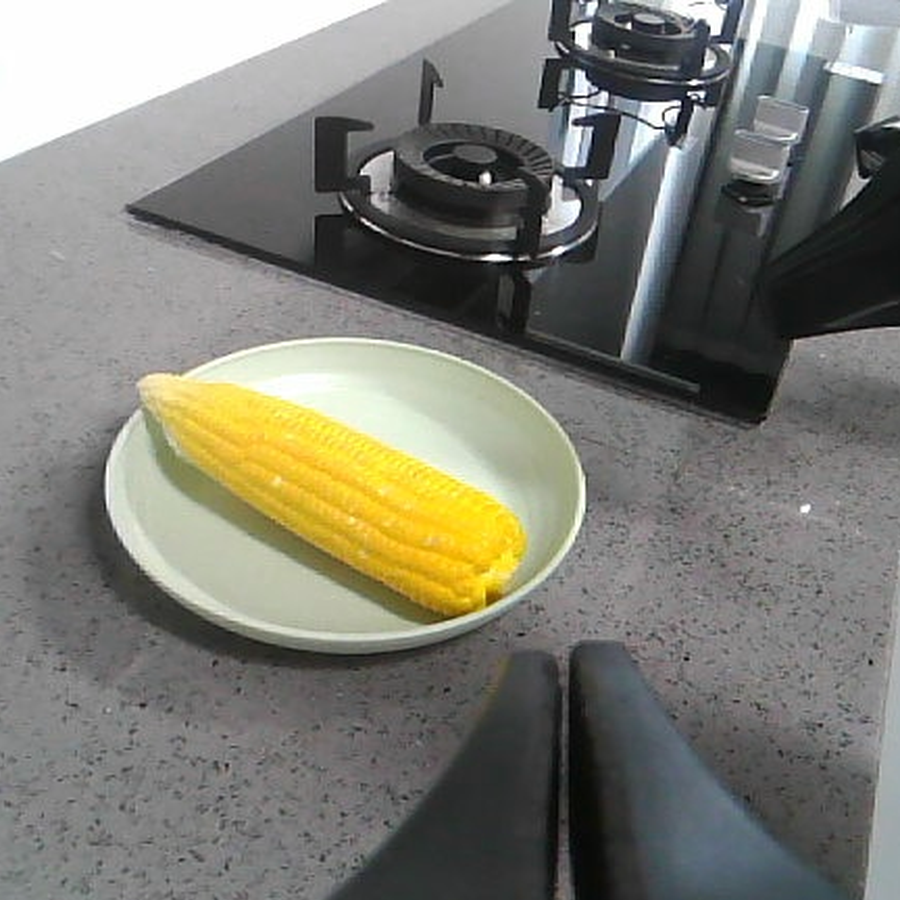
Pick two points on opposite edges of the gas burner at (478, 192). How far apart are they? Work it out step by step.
True span ≈ 15.2 cm
Edge pixels: (357, 171), (597, 214)
Apparent span = √((597 - 357)² + (214 - 171)²) = 244 px
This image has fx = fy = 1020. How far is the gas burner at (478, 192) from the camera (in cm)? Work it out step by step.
Depth = focal length · true span / apparent span = 1020 · 15.2 / 244 = 63.5 cm
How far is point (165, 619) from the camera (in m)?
0.367
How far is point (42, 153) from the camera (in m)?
0.642
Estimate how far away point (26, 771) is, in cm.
31.4
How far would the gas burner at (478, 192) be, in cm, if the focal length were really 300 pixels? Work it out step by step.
Depth = focal length · true span / apparent span = 300 · 15.2 / 244 = 18.7 cm
